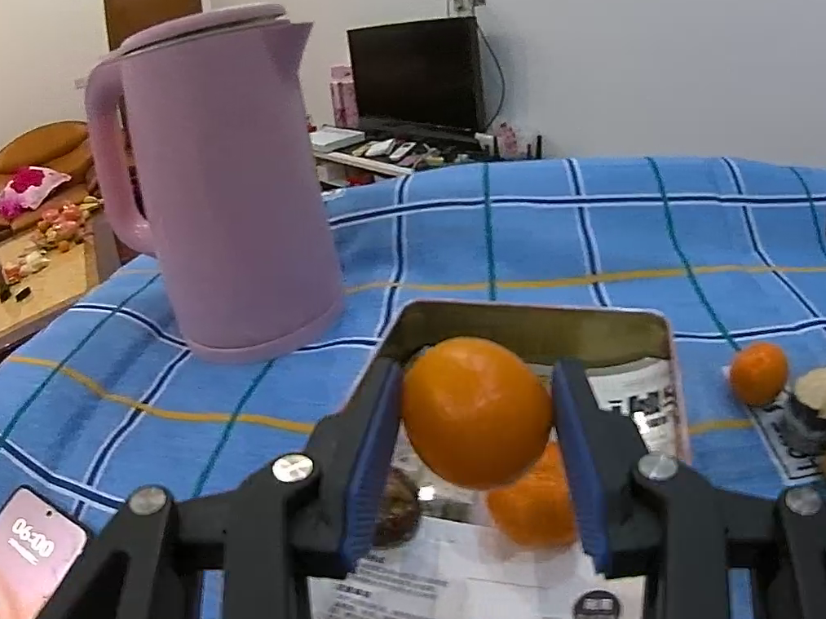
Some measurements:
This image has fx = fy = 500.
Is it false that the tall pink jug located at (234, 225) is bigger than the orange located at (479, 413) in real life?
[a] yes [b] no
[b] no
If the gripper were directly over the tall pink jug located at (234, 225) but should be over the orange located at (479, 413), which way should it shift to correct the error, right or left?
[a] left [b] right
[b] right
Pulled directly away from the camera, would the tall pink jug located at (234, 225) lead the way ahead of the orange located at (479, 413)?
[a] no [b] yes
[b] yes
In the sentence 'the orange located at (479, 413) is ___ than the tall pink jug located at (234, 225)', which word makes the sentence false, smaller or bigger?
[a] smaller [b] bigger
[b] bigger
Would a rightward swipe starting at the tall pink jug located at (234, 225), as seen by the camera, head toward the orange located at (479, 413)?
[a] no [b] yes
[b] yes
